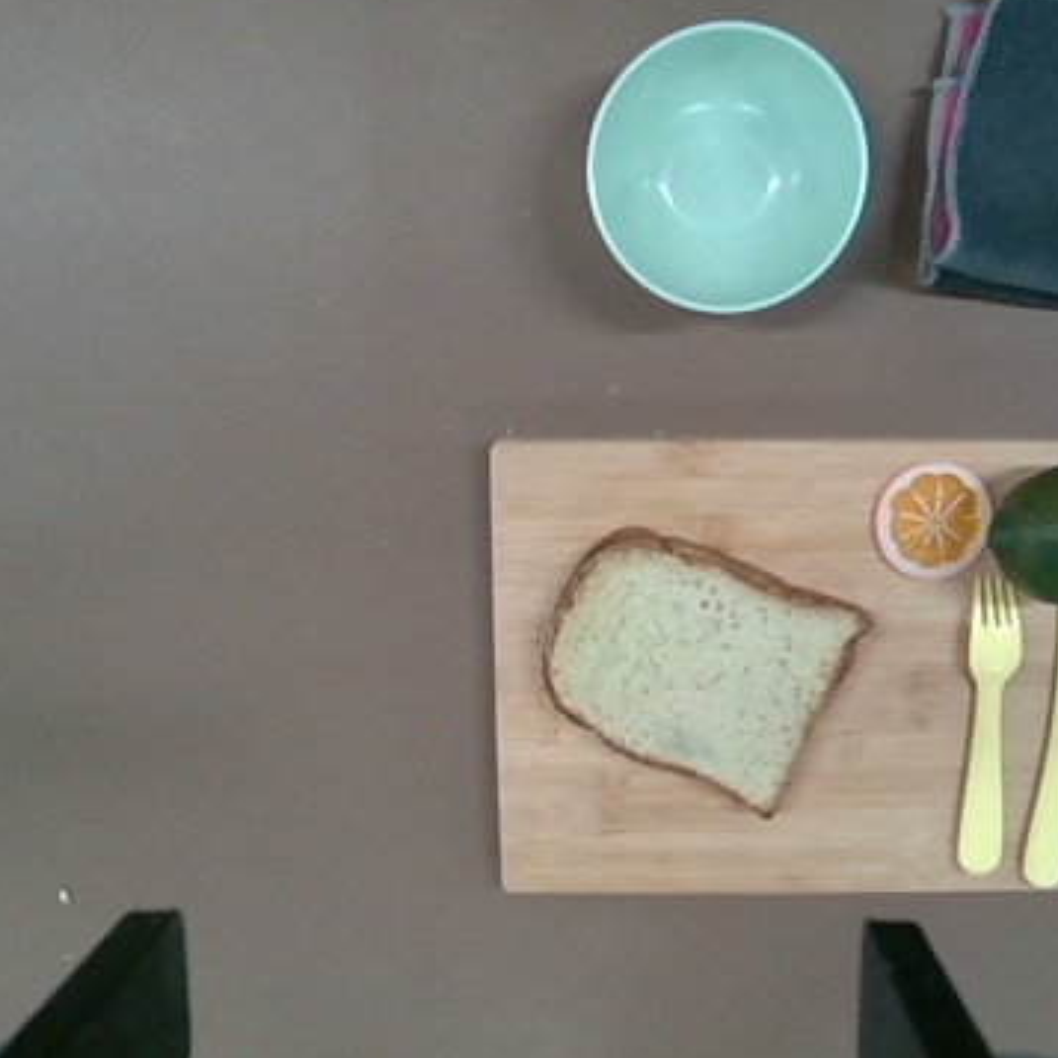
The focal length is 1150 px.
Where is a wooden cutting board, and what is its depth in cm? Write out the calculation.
Location: (597, 819)
Endpoints: (831, 443), (831, 890)
Apparent size = 890 − 443 = 447 px
True size ≈ 23.6 cm
Depth = focal length × true size / apparent size = 1150 × 23.6 / 447 = 60.7 cm
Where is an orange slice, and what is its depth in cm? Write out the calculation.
Location: (935, 508)
Endpoints: (933, 463), (933, 576)
Apparent size = 576 − 463 = 113 px
True size ≈ 5.5 cm
Depth = focal length × true size / apparent size = 1150 × 5.5 / 113 = 56.0 cm
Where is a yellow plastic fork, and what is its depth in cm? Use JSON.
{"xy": [994, 614], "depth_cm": 56.0}
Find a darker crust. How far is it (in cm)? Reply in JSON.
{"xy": [632, 537], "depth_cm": 55.4}
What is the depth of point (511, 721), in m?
0.584
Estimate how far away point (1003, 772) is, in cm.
58.4
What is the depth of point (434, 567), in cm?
58.0
